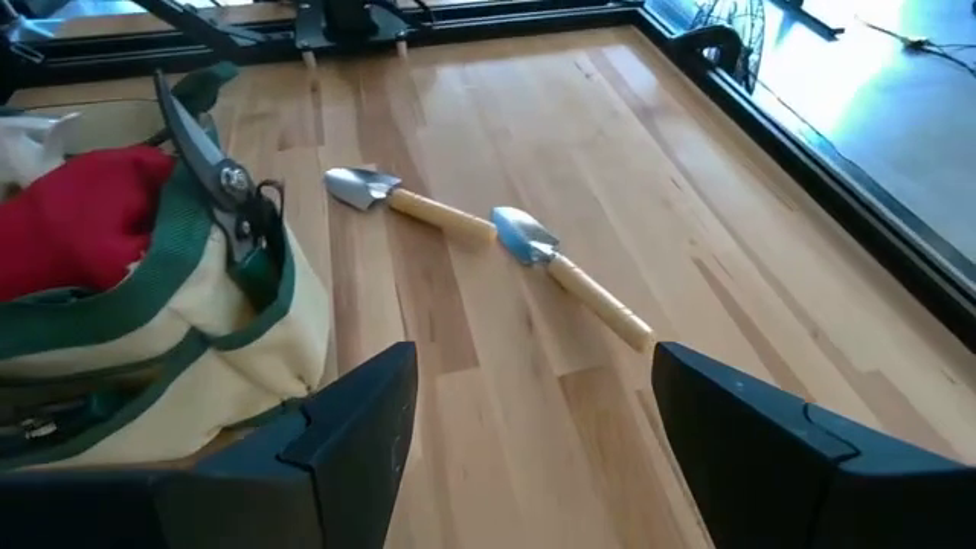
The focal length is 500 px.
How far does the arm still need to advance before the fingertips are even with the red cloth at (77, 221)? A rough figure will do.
80 mm

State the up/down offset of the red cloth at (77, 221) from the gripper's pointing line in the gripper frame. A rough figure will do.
Up: 11 mm

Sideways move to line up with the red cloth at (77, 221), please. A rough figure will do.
Left: 167 mm

